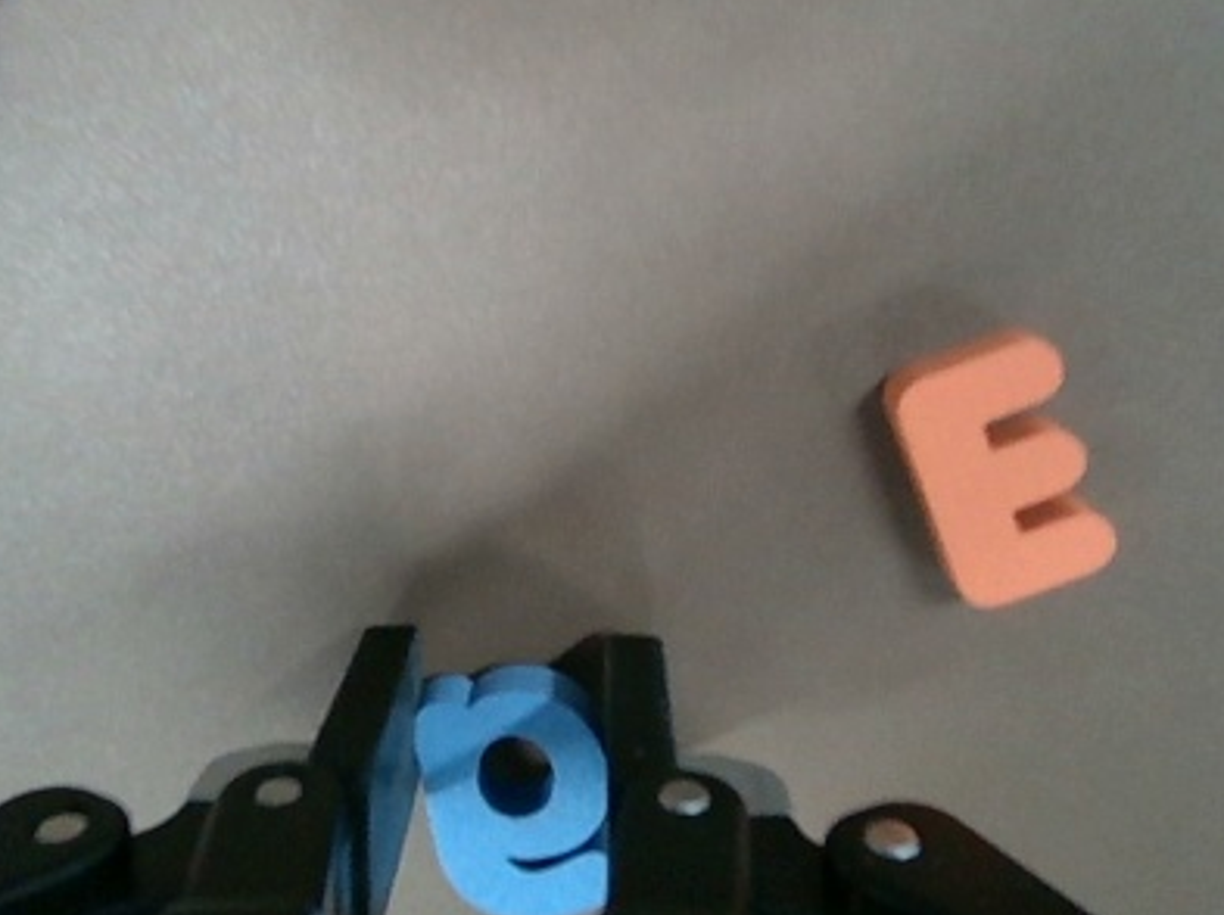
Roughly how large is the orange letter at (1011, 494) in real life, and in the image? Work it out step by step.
True span ≈ 3.2 cm
Edges: (961, 350), (1044, 588)
Apparent span = √((1044 − 961)² + (588 − 350)²) = 252 px
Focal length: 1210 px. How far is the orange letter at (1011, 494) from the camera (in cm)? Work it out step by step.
Depth = focal length × true span / apparent span = 1210 × 3.2 / 252 = 15.4 cm
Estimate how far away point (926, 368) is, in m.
0.15
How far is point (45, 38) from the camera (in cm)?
14.6
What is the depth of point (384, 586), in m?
0.16
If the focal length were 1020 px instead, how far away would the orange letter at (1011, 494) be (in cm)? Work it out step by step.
Depth = focal length × true span / apparent span = 1020 × 3.2 / 252 = 13.0 cm
